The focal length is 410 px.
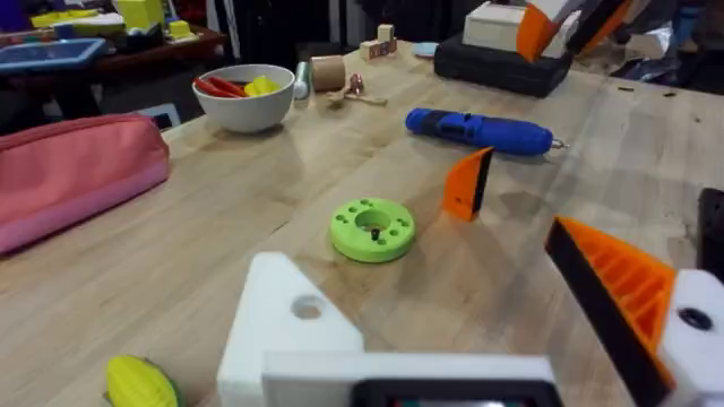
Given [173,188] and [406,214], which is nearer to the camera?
[406,214]

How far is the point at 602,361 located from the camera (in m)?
0.322

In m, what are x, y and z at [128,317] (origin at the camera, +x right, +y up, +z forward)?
(-0.202, -0.096, 0.360)

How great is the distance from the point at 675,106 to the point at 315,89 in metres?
0.635

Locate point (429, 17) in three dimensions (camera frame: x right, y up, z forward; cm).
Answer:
(34.9, 94.4, 204.6)

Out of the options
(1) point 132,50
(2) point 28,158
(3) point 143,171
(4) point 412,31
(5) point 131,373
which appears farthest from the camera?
(4) point 412,31

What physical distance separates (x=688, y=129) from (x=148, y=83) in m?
3.532

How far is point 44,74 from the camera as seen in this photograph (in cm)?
118.7

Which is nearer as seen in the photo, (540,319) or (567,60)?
(540,319)

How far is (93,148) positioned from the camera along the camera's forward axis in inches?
18.69

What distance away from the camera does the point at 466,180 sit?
17.35 inches

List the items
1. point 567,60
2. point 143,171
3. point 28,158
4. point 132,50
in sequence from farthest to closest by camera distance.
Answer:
point 132,50 → point 567,60 → point 143,171 → point 28,158

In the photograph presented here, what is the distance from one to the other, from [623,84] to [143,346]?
35.52 inches

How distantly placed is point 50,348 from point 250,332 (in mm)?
297

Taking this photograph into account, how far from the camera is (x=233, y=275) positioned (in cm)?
40.0

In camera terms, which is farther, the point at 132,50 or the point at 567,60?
the point at 132,50

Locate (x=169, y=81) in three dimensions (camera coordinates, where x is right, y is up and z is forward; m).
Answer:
(-1.516, 1.005, 3.291)

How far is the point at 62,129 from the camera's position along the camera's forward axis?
46.7cm

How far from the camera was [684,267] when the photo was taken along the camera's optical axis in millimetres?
402

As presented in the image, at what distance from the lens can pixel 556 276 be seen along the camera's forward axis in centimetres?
39.4

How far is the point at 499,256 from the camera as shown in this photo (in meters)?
0.416

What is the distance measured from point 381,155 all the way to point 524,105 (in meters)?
0.308

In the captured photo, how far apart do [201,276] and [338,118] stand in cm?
37.9
